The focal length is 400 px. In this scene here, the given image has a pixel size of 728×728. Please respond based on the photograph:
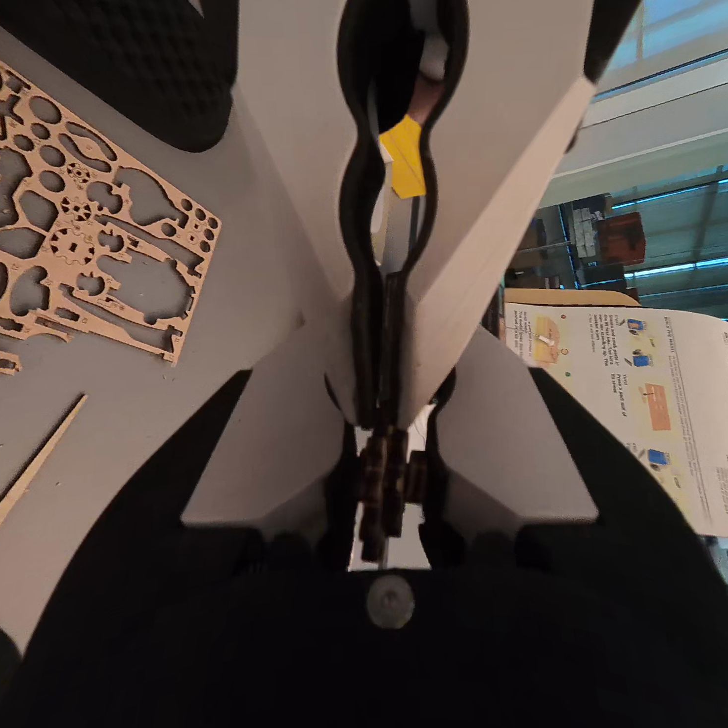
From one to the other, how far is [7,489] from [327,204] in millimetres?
266

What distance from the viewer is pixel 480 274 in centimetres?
6.3

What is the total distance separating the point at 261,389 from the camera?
0.303 feet

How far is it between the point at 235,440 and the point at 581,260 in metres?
4.136

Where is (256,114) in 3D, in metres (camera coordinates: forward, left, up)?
(0.065, 0.018, 0.043)

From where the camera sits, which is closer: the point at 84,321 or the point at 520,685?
the point at 520,685

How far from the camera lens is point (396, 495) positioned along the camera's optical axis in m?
0.072

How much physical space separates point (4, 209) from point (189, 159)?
0.454ft

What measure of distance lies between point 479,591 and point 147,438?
11.56 inches

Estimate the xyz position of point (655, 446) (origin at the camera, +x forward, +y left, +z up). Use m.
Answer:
(0.470, -0.358, -0.098)

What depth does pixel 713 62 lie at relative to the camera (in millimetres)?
2305

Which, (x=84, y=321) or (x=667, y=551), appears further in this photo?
(x=84, y=321)

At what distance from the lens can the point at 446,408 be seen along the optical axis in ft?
0.277

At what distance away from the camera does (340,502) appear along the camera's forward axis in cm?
7.7

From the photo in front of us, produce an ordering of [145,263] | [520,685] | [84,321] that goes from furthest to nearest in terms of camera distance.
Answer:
1. [145,263]
2. [84,321]
3. [520,685]

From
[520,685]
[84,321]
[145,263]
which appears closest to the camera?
[520,685]

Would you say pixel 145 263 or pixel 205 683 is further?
pixel 145 263

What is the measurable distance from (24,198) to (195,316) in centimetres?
12.3

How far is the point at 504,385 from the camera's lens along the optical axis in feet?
0.289

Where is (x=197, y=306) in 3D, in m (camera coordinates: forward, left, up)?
(0.332, 0.132, 0.049)

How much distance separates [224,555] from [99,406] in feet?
0.833

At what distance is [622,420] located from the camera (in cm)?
48.7

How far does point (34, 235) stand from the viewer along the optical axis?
244mm
